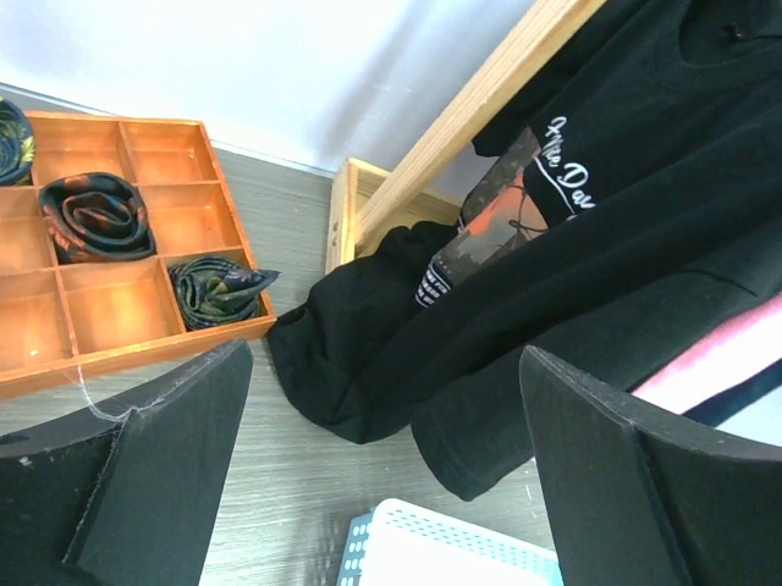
(1) Would cropping away the right half of this picture keep the part of the t-shirt at (x=675, y=253) in view? Format: JSON
Solution: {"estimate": "no"}
(2) With col = 1 - int(2 * x / width), which index would the t-shirt at (x=675, y=253) get, column 0 or column 1? Format: JSON
Solution: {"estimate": "column 0"}
